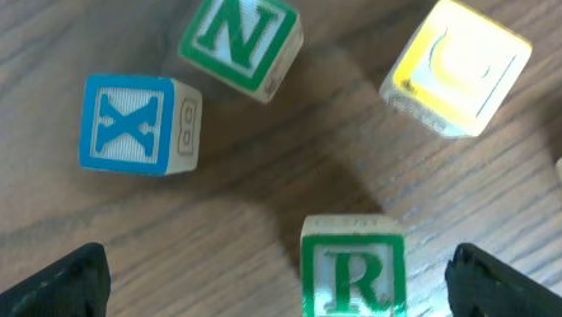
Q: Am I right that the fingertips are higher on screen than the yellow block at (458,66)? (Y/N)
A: N
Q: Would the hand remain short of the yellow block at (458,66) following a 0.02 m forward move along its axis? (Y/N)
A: Y
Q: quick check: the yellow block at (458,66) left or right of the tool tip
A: Right
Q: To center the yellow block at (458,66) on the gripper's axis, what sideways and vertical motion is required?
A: Right 0.053 m; up 0.034 m
